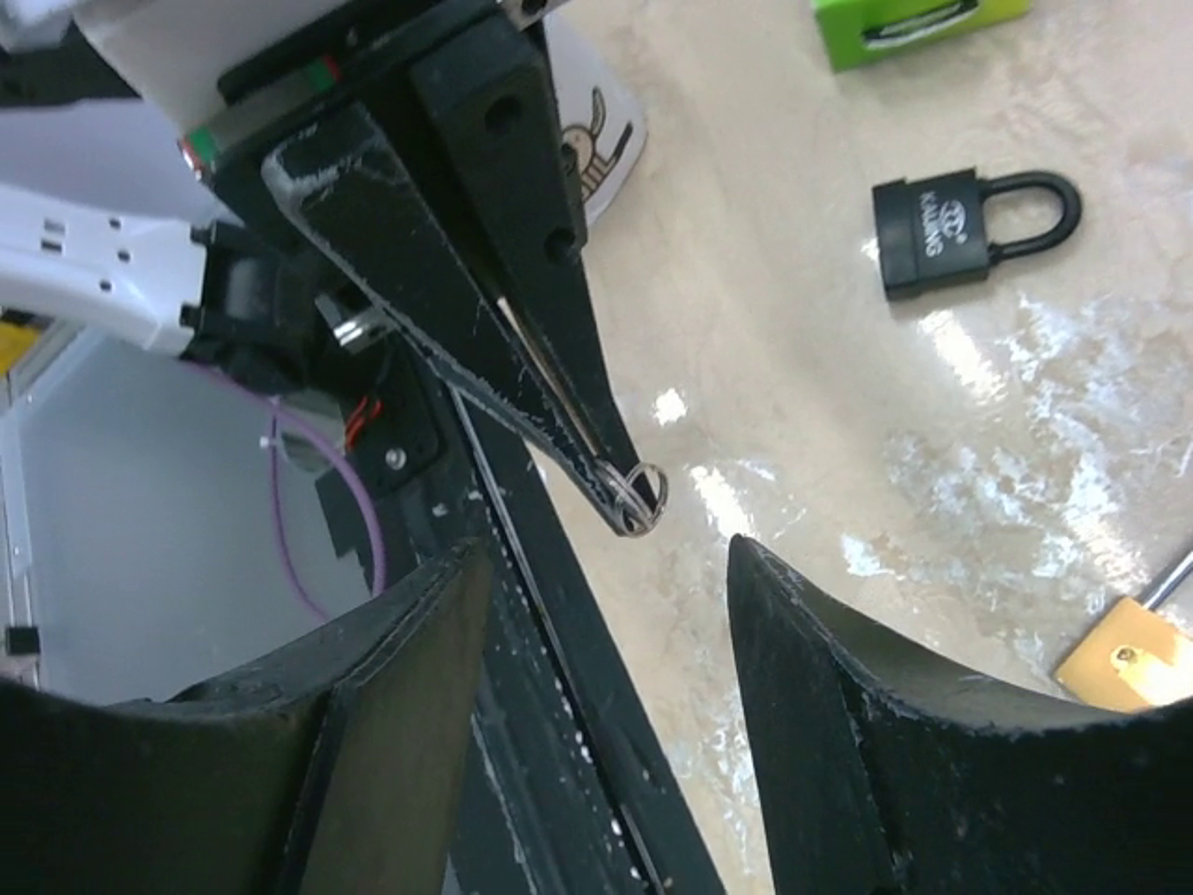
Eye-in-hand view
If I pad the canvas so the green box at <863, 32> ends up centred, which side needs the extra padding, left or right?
right

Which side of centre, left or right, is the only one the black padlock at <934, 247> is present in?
right

